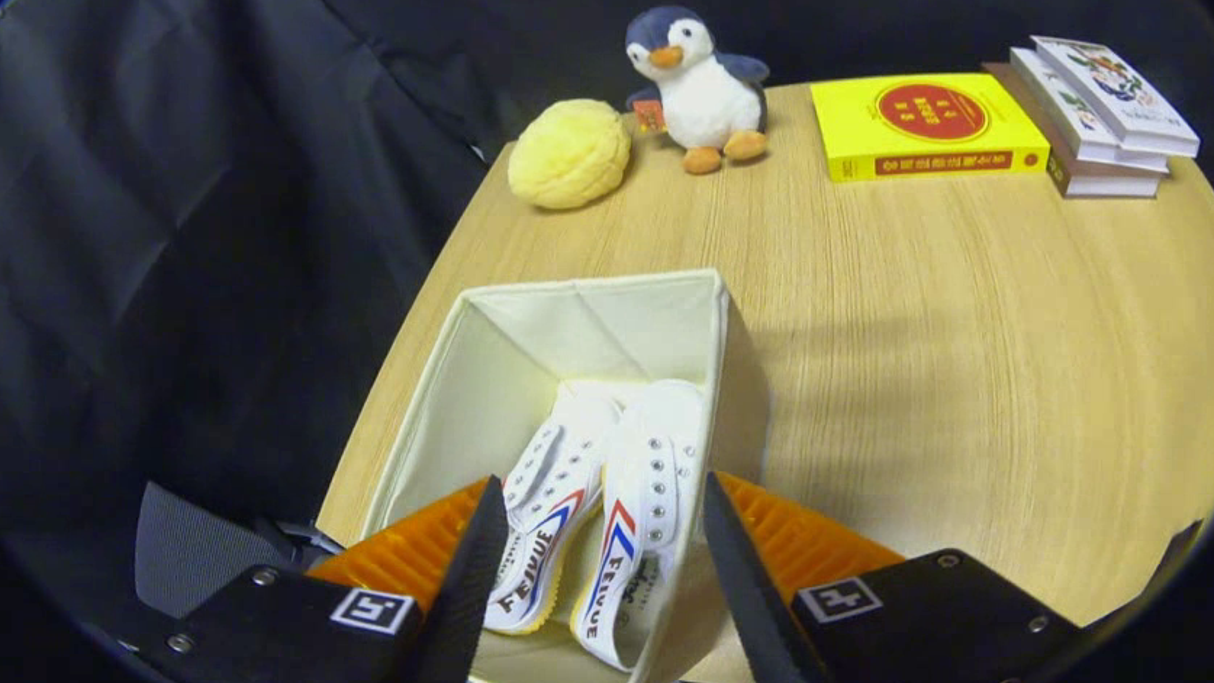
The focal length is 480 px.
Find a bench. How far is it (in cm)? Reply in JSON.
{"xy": [958, 376], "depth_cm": 28.2}
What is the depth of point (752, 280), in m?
0.433
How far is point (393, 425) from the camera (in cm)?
52.4
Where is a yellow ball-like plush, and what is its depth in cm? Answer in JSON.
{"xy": [569, 154], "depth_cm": 54.9}
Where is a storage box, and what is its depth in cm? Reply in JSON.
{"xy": [464, 390], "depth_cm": 32.0}
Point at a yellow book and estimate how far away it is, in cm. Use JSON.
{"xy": [920, 126], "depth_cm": 40.3}
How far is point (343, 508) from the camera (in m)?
0.466
